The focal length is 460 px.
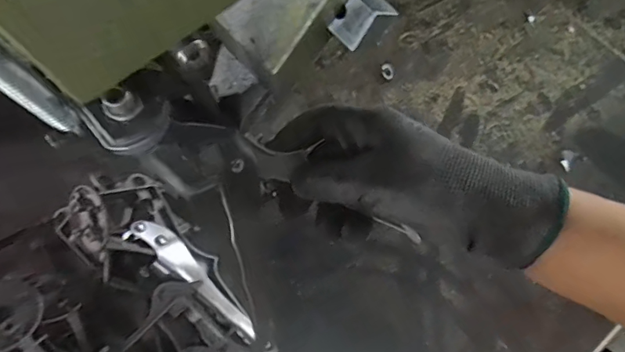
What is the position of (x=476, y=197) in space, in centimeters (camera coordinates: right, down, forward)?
(8.6, 1.1, 23.7)

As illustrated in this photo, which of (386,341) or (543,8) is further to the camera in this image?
(543,8)

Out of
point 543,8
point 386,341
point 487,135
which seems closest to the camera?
point 386,341

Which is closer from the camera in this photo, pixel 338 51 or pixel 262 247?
pixel 262 247

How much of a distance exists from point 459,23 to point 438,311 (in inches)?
10.33

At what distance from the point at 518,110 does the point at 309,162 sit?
21.6 cm

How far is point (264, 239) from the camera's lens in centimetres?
35.9

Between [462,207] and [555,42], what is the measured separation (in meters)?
0.275

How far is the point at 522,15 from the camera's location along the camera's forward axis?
43.3cm

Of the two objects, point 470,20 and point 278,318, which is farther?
point 470,20

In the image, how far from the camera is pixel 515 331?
0.338 metres

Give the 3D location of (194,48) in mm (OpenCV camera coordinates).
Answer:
(-42, -46, 172)

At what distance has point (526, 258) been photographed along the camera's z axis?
0.822 ft

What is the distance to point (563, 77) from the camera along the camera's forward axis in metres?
0.408

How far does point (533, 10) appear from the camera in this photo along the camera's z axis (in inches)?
17.09

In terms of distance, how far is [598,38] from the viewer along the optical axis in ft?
1.379

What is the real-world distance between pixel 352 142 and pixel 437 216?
0.068 meters

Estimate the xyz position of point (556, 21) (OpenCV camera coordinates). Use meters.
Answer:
(0.235, -0.149, 0.431)

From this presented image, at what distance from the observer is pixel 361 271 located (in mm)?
356

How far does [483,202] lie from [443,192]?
0.071 feet

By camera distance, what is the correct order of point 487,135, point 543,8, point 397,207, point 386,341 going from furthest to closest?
point 543,8 → point 487,135 → point 386,341 → point 397,207

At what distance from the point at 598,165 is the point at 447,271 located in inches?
6.49

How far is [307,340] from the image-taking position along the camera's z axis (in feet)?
1.127
